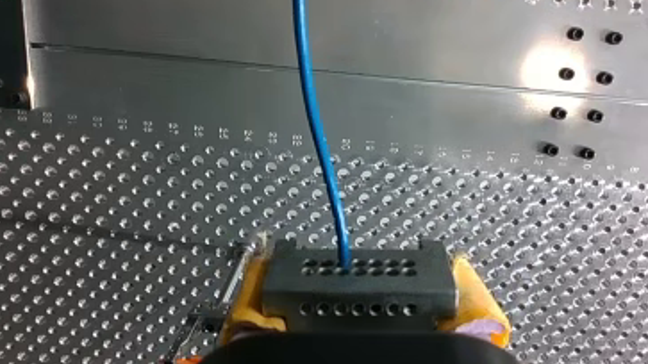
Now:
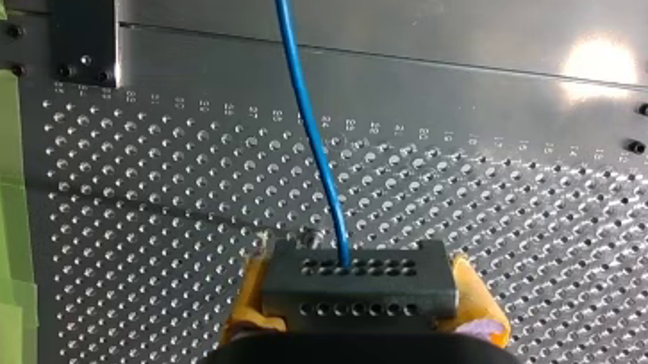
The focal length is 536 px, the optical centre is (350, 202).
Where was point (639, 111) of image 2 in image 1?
[551, 115]
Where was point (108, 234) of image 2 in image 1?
[32, 258]
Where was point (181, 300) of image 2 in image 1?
[112, 322]
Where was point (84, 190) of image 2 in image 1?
[5, 214]
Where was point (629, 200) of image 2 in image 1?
[547, 201]
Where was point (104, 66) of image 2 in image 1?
[16, 88]
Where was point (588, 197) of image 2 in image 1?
[507, 199]
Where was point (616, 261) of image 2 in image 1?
[540, 260]
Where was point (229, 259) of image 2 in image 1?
[158, 278]
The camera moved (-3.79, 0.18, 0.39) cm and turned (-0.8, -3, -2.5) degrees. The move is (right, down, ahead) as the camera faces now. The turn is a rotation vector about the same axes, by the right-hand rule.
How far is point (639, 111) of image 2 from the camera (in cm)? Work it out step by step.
Same point in image 1: (551, 115)
Lens distortion: small
Corrected for the turn = (551, 115) rotated by (0.8, 3, 2.5) degrees = (588, 115)
Shift in x = 588 - 639 = -51 px
Pixels from centre = 588 - 350 = 238 px
Depth = (focal length × move right - pixels from centre × move ahead) / shift = (536 × (-3.79) - 238 × 0.39) / (-51) = (-2031.44 - 92.82) / (-51) = -2124.26 / (-51) = 41.7 cm
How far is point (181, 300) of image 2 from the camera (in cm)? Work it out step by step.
Same point in image 1: (112, 322)
Lens distortion: small
Corrected for the turn = (112, 322) rotated by (0.8, 3, 2.5) degrees = (141, 302)
Shift in x = 141 - 181 = -40 px
Pixels from centre = 141 - 350 = -209 px
Depth = (focal length × move right - pixels from centre × move ahead) / shift = (536 × (-3.79) - (-209) × 0.39) / (-40) = (-2031.44 - (-81.51)) / (-40) = -1949.93 / (-40) = 48.7 cm
